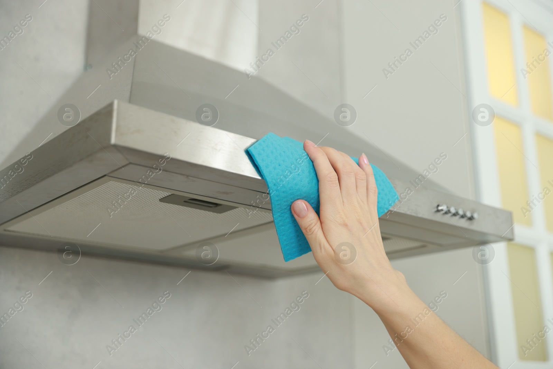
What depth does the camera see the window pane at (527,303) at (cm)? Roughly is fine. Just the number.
142
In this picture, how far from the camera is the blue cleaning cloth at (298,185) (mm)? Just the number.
643
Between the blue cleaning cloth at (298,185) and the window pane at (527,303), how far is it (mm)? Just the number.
970
